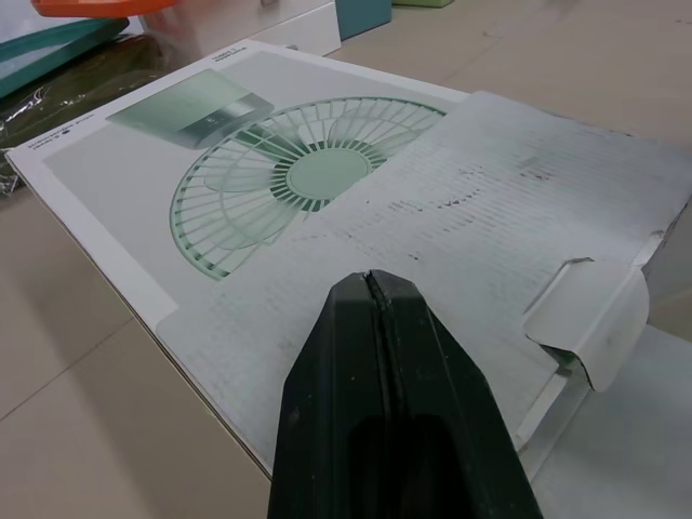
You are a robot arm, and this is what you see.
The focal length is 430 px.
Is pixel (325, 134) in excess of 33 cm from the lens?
no
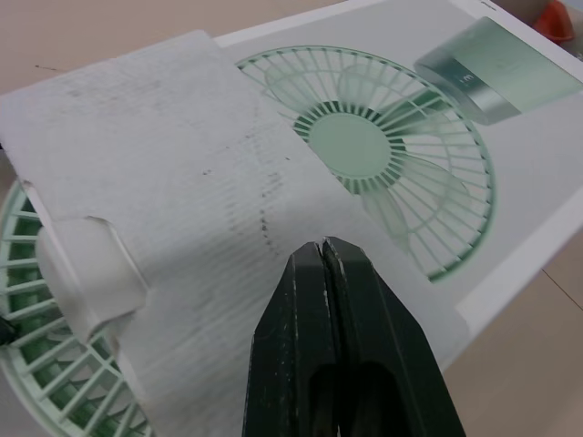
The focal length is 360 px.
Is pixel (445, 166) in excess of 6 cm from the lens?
yes
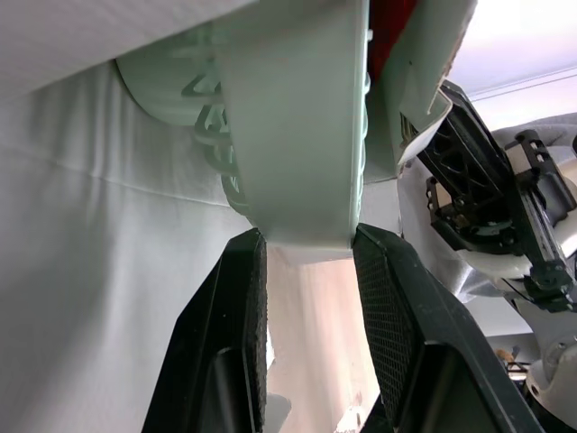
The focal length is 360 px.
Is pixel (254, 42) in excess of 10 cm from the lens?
no
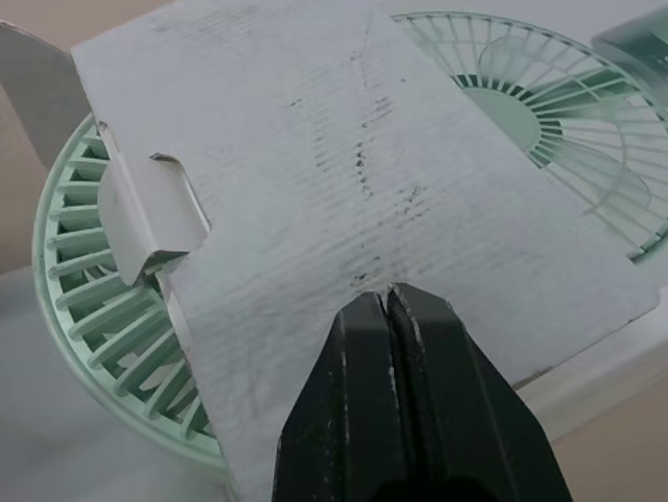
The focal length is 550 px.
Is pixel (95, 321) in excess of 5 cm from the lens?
yes
